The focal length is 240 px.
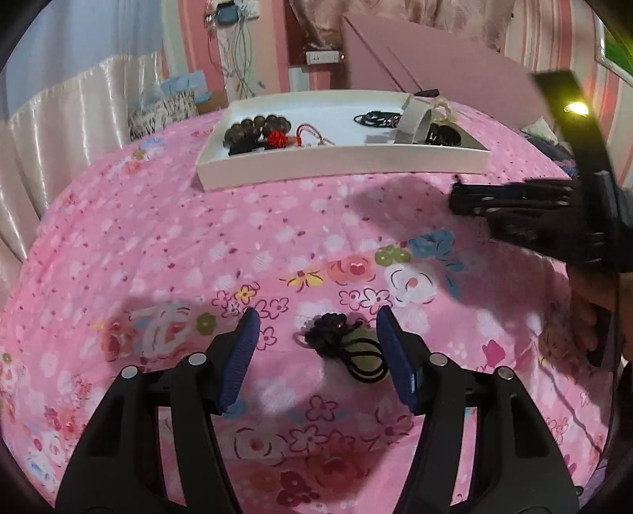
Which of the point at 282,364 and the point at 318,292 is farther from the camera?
the point at 318,292

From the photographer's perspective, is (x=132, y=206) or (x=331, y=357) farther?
(x=132, y=206)

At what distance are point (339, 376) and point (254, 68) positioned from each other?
1136mm

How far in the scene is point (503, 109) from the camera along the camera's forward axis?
3.312 ft

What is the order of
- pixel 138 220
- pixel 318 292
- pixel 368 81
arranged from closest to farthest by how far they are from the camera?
1. pixel 318 292
2. pixel 138 220
3. pixel 368 81

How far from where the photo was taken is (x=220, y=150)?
0.268 m

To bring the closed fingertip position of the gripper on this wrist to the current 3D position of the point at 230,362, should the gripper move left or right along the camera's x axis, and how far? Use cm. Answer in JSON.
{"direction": "left", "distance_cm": 2.9}

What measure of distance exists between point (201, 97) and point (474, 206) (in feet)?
3.134

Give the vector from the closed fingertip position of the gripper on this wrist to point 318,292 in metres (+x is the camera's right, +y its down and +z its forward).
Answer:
(0.002, -0.011, 0.016)

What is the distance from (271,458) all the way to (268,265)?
0.390ft

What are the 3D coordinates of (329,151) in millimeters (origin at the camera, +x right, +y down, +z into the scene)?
(12, -92, 209)

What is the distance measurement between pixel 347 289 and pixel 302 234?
0.187 feet

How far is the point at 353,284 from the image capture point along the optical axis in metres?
0.149

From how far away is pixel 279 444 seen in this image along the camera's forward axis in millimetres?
87

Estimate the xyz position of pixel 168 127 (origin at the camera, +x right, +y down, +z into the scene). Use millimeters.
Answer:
(-285, -240, 364)

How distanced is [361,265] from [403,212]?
0.069 meters

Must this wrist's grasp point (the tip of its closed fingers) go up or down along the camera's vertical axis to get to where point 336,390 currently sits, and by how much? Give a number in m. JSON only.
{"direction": "down", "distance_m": 0.033}

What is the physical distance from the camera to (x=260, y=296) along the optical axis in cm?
14.6

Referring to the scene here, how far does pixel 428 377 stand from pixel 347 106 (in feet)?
1.421

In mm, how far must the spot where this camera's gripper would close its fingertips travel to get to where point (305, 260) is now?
45

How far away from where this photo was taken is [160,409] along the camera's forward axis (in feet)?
0.312

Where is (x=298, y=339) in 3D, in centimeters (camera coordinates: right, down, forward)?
(-1.0, 4.7, 12.7)

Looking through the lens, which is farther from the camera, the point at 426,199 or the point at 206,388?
the point at 426,199

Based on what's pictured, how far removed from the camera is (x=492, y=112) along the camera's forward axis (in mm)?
1017

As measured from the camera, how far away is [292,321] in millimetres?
135

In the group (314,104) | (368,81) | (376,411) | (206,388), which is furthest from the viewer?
(368,81)

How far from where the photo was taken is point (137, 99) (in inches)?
21.38
